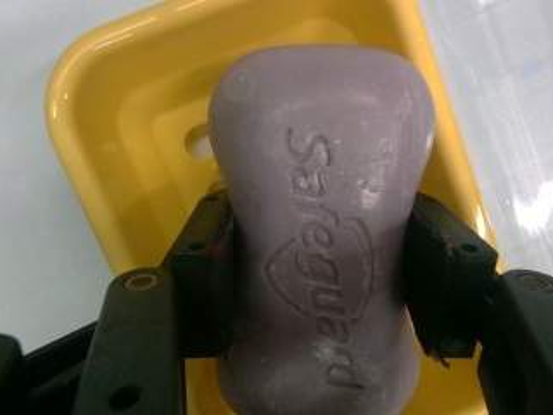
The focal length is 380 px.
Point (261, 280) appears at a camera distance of 7.1 cm.
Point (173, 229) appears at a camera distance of 11.8 cm.
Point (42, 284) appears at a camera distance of 12.5 cm.
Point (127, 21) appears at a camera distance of 8.6 cm.
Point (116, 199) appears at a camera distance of 9.5 cm.
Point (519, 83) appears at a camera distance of 12.6 cm.
